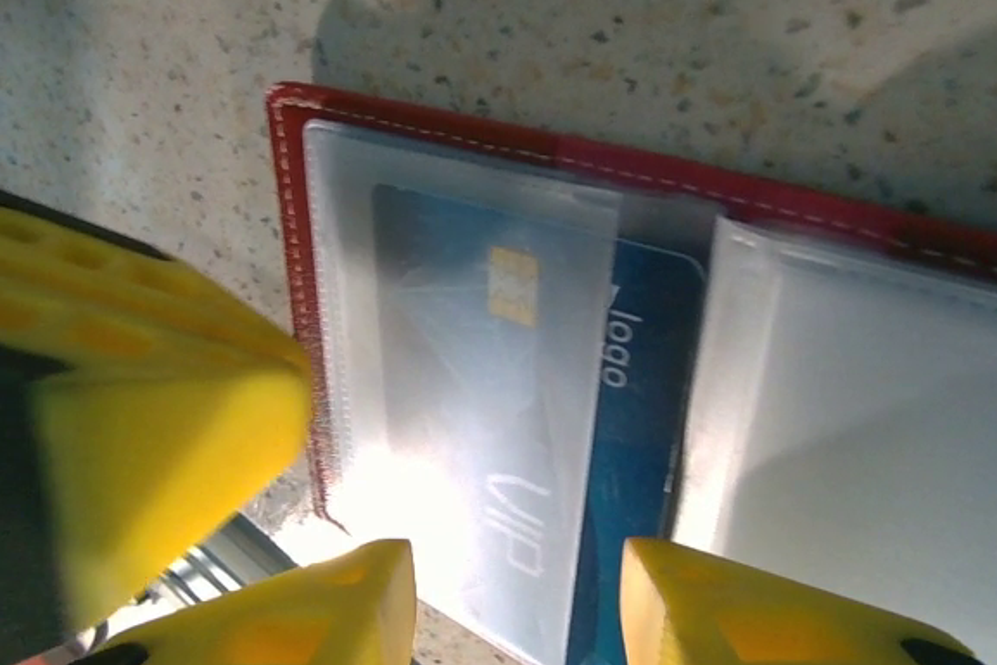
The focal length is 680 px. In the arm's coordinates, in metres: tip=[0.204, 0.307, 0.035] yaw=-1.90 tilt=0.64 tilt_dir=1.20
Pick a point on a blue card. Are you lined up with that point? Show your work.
Blue card: pixel (643, 401)
Spot straight below the gripper: (581, 505)
Offset right in the image ≈ 0.009 m
Offset up in the image ≈ 0.022 m
Image right, in the arm's axes = (cos(yaw), sin(yaw)) = (cos(-1.90), sin(-1.90)) = (-0.323, -0.946)
Image up, in the arm's axes = (-sin(yaw), cos(yaw)) = (0.946, -0.323)
Move = offset right × image right + offset up × image up = 0.009 × (-0.323, -0.946) + 0.022 × (0.946, -0.323) = (0.018, -0.016) m
Goal = tip + move = (0.204, 0.307) + (0.018, -0.016) = (0.222, 0.291) m
Distance to move = √(0.018² + (-0.016)²) = 0.024 m
Lined up (within 0.02 m)? 0.024 ≥ 0.02, so no
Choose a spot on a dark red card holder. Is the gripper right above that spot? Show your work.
Dark red card holder: pixel (455, 133)
Spot straight below the gripper: (581, 505)
Offset right in the image ≈ -0.025 m
Offset up in the image ≈ 0.054 m
Image right, in the arm's axes = (cos(yaw), sin(yaw)) = (cos(-1.90), sin(-1.90)) = (-0.323, -0.946)
Image up, in the arm's axes = (-sin(yaw), cos(yaw)) = (0.946, -0.323)
Move = offset right × image right + offset up × image up = -0.025 × (-0.323, -0.946) + 0.054 × (0.946, -0.323) = (0.059, 0.006) m
Goal = tip + move = (0.204, 0.307) + (0.059, 0.006) = (0.263, 0.313) m
Distance to move = √(0.059² + 0.006²) = 0.059 m
Lined up (within 0.02 m)? 0.059 ≥ 0.02, so no
